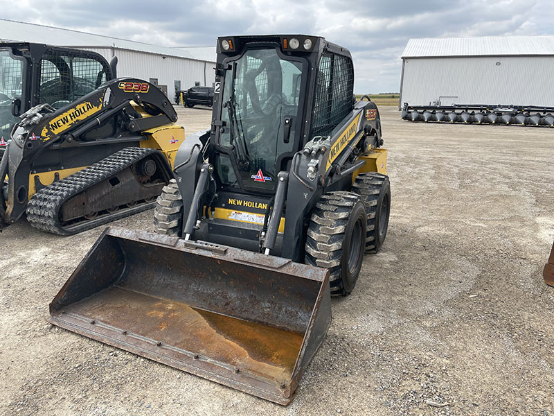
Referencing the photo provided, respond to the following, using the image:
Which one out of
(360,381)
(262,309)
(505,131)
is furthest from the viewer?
(505,131)

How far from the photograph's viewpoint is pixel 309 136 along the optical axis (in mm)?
4301

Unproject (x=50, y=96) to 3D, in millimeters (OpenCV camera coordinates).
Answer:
(-3412, -1683, 6773)

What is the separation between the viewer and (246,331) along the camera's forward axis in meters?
3.51

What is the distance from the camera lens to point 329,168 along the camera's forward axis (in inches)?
164

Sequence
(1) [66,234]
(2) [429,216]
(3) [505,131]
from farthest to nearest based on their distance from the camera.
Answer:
(3) [505,131] → (2) [429,216] → (1) [66,234]

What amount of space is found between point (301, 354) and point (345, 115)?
10.8 feet

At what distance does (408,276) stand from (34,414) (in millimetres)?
3659

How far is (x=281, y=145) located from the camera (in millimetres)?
4352

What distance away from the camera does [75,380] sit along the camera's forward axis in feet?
10.3

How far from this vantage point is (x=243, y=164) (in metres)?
4.53

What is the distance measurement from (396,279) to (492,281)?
102cm

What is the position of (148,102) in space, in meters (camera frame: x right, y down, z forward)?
(-2.20, -1.80, 7.72)

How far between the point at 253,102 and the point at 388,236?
114 inches

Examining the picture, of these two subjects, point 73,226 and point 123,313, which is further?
point 73,226

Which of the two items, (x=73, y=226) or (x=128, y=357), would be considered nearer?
(x=128, y=357)

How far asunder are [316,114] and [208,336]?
2.30 m

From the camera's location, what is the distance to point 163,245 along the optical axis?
3826 millimetres

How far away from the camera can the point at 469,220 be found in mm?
7020

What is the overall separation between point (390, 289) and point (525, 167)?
9081mm

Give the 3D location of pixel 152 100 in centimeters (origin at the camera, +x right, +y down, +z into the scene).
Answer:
(-216, -186, 779)

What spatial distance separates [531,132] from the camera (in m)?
21.1

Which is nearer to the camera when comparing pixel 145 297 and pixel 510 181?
pixel 145 297
